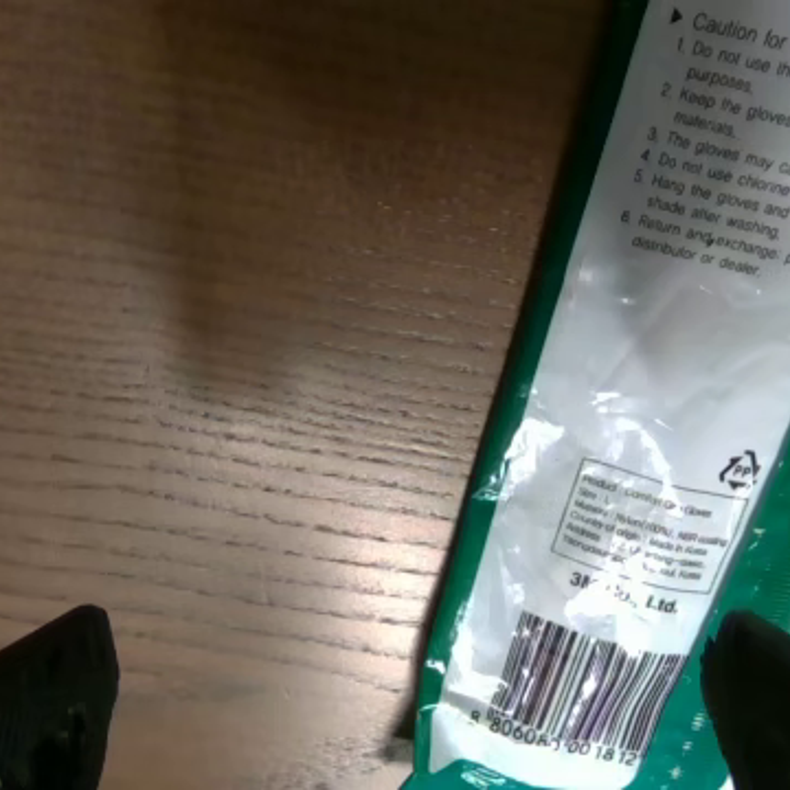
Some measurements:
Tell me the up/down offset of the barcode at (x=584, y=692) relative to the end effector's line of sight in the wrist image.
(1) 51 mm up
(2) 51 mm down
(2) 51 mm down
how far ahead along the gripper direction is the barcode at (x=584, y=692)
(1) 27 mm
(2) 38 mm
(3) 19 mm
(2) 38 mm
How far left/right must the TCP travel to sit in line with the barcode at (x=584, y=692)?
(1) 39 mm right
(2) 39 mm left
(1) 39 mm right
